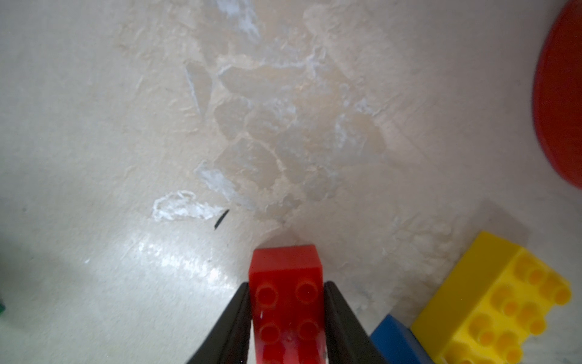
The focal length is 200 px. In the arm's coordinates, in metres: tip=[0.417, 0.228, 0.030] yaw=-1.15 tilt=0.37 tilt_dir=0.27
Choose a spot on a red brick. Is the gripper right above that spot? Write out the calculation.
Red brick: at (285, 261)
Going straight down, the gripper lands at: (289, 296)
Offset right in the picture ≈ -0.002 m
Offset up in the picture ≈ 0.016 m
Picture right, in the arm's axes = (cos(yaw), sin(yaw)) = (cos(-1.15), sin(-1.15)) = (0.408, -0.913)
Picture up, in the arm's axes = (-sin(yaw), cos(yaw)) = (0.913, 0.408)
Move = offset right × picture right + offset up × picture up = -0.002 × (0.408, -0.913) + 0.016 × (0.913, 0.408) = (0.014, 0.008) m
Target = tip + move = (0.417, 0.228) + (0.014, 0.008) = (0.431, 0.236) m
Length of the move = √(0.014² + 0.008²) = 0.016 m
Lined up (within 0.02 m)? 0.016 < 0.02, so yes
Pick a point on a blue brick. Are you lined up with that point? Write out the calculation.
Blue brick: at (396, 340)
Going straight down, the gripper lands at: (289, 296)
Offset right in the picture ≈ 0.055 m
Offset up in the picture ≈ -0.025 m
Picture right, in the arm's axes = (cos(yaw), sin(yaw)) = (cos(-1.15), sin(-1.15)) = (0.408, -0.913)
Picture up, in the arm's axes = (-sin(yaw), cos(yaw)) = (0.913, 0.408)
Move = offset right × picture right + offset up × picture up = 0.055 × (0.408, -0.913) + (-0.025) × (0.913, 0.408) = (0.000, -0.060) m
Target = tip + move = (0.417, 0.228) + (0.000, -0.060) = (0.417, 0.168) m
Length of the move = √(0.000² + (-0.060)²) = 0.060 m
Lined up (within 0.02 m)? 0.060 ≥ 0.02, so no
